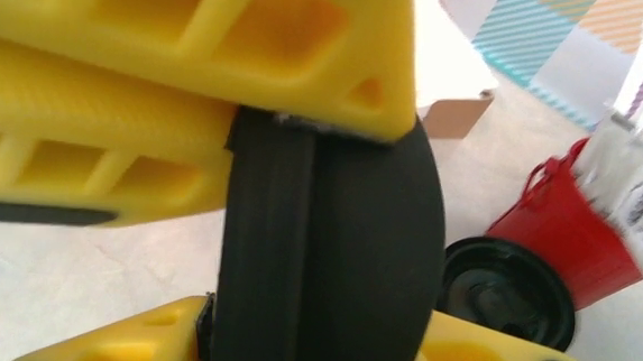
Relative to my fingertips, how far to the side is the red cup at (570, 223)?
(a) 189 millimetres to the right (b) 189 millimetres to the left
a
State the distance between the gripper fingertips and the black lid at (340, 219).
(a) 40 millimetres (b) 25 millimetres
a
Checking: how far is the red cup at (570, 223) from my camera right now?
(a) 2022 millimetres (b) 1055 millimetres (c) 287 millimetres (d) 550 millimetres
c
